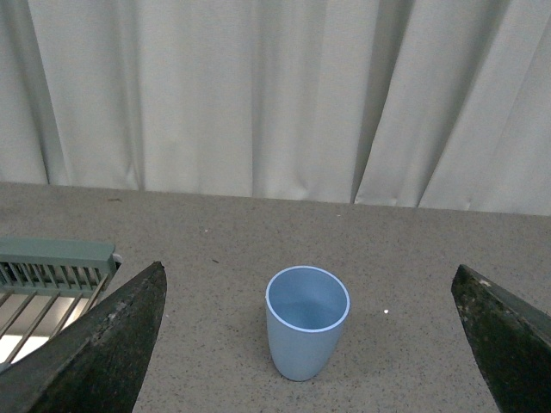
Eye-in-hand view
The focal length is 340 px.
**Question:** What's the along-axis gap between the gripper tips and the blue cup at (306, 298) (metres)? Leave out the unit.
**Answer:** 0.200

